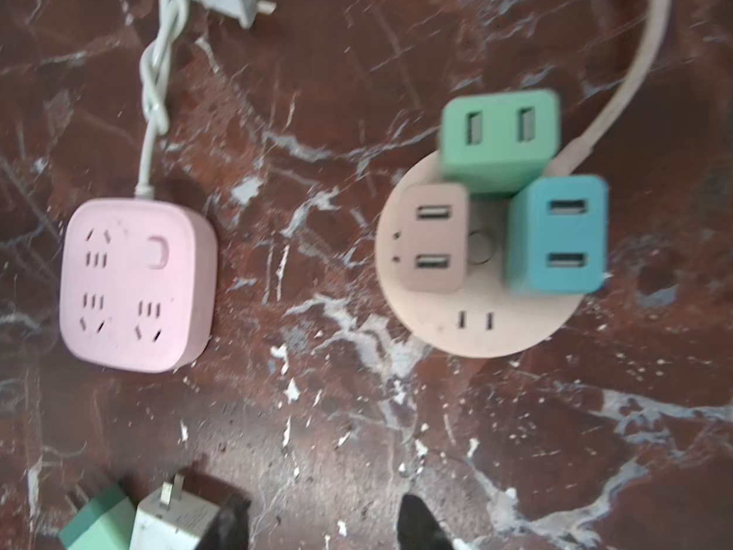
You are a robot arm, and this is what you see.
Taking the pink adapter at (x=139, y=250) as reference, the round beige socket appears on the right side in the photo.
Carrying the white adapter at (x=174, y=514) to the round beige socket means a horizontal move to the right in the frame.
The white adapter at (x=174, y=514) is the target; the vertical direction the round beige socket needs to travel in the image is down.
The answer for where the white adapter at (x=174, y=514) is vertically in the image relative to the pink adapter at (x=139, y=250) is down.
